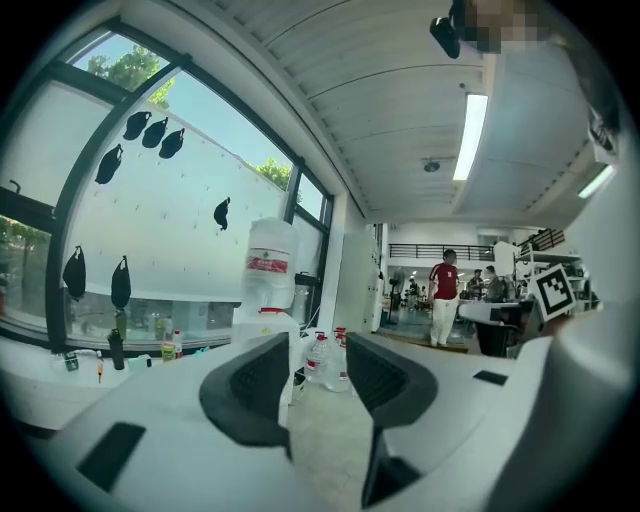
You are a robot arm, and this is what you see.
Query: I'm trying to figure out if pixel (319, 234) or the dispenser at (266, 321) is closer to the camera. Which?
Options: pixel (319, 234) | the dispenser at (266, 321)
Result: the dispenser at (266, 321)
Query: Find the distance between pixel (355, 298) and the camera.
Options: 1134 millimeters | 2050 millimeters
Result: 2050 millimeters
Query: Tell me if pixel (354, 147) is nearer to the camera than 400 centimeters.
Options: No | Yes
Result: Yes
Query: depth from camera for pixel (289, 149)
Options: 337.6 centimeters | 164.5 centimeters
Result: 164.5 centimeters
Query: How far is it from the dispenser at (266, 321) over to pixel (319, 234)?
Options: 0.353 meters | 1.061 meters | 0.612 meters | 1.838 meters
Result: 1.838 meters
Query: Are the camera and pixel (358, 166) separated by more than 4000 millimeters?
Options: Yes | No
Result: No
